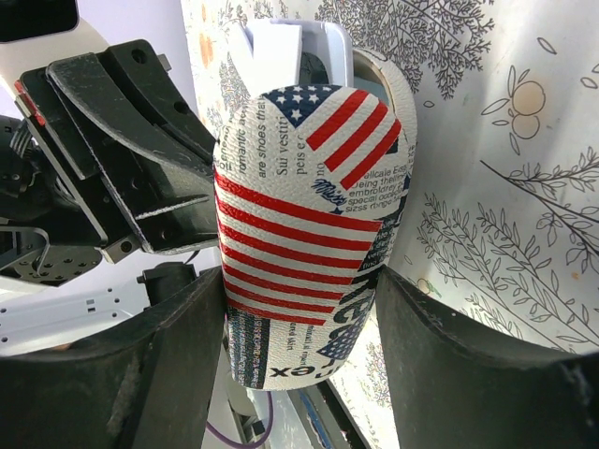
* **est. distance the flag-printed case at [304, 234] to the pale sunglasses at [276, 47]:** 2.5 inches
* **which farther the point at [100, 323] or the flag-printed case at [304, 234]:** the point at [100, 323]
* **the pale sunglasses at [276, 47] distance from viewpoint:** 4.8 inches
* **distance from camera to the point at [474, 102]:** 4.8 inches
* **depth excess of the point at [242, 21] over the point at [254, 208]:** 8.1 inches
